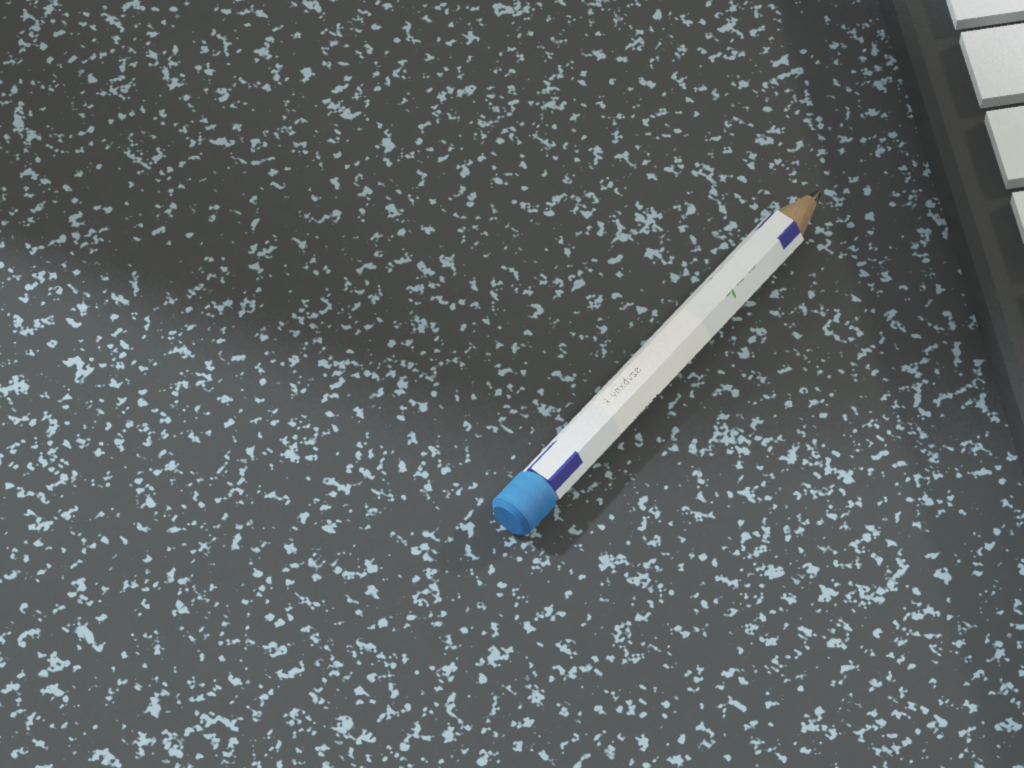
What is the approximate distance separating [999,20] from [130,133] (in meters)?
0.167

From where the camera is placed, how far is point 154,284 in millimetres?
707

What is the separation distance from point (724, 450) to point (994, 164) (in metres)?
0.076

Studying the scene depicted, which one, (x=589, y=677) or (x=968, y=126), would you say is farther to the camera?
(x=968, y=126)

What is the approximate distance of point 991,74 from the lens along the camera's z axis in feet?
2.342

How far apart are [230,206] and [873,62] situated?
0.419 feet

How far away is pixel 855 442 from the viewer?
68.9 cm

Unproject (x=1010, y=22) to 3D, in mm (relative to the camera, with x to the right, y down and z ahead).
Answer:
(95, -69, 725)

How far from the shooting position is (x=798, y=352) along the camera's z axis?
0.700 meters

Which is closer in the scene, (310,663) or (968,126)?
(310,663)

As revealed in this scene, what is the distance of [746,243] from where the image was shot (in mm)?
703

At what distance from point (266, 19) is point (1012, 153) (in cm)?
14.8

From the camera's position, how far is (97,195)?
718mm

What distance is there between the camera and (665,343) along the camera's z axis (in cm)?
69.1

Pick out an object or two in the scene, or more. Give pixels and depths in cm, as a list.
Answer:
- pencil (652, 368): 68.8 cm

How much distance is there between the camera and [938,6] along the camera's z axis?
0.727 meters

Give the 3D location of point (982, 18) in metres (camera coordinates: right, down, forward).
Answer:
(0.089, -0.069, 0.722)
